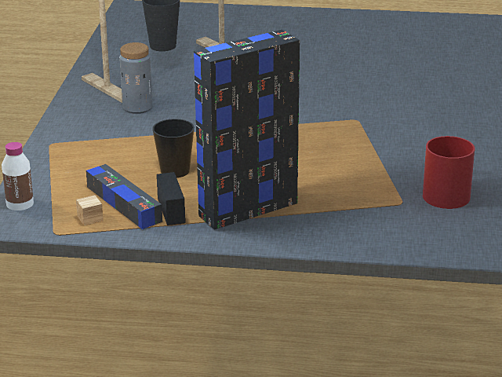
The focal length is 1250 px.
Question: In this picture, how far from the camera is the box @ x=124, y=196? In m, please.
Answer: Close to 2.26 meters.

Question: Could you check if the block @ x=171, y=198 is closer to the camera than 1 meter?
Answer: no

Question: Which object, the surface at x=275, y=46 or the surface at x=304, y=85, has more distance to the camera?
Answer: The surface at x=304, y=85 is deeper.

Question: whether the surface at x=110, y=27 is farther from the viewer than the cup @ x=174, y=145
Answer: yes

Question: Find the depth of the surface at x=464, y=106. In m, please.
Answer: It's roughly 2.67 meters from the lens.

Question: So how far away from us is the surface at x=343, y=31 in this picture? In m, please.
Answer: The surface at x=343, y=31 sits about 3.04 meters away.

